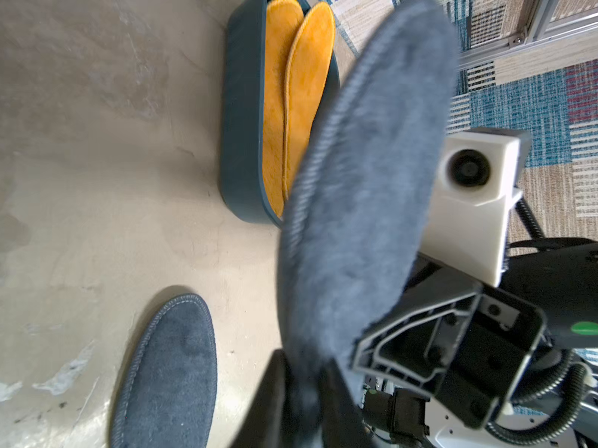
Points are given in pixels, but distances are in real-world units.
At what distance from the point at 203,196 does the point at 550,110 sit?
0.830m

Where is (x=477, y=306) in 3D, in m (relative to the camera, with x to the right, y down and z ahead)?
(0.097, 0.042, 0.135)

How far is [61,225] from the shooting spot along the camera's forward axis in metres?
0.151

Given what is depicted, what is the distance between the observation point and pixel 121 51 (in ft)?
0.585

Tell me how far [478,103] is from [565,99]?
0.568 feet

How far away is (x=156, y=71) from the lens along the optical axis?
0.198m

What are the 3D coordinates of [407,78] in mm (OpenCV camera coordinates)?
(35, -44, 78)

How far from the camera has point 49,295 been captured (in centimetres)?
14.7

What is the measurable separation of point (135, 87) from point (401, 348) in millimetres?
235

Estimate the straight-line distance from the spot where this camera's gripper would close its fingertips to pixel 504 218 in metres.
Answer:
0.119

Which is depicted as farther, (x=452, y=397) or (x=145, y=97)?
(x=145, y=97)

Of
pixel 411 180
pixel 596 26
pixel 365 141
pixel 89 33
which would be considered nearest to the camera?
pixel 365 141

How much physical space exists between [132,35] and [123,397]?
0.240m

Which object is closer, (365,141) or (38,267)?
(365,141)

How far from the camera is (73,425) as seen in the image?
0.154 m

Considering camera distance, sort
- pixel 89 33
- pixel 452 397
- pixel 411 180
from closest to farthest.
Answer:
1. pixel 411 180
2. pixel 452 397
3. pixel 89 33

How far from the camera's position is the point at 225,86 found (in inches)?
9.67

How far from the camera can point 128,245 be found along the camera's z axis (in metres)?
0.179

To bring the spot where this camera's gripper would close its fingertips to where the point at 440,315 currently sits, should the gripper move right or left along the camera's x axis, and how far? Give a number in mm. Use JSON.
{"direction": "right", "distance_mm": 67}

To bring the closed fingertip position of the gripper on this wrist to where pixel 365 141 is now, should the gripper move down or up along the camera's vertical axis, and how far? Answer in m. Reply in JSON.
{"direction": "up", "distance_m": 0.072}

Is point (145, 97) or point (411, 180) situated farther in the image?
point (145, 97)

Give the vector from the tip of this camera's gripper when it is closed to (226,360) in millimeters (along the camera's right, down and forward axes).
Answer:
(-72, 76, 151)

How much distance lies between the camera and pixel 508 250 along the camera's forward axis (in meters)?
0.144

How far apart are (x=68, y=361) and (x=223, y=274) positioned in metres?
0.117

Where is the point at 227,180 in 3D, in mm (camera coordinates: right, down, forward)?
(-65, -38, 232)

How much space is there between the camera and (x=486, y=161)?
13.0 cm

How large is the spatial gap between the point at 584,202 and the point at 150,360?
894mm
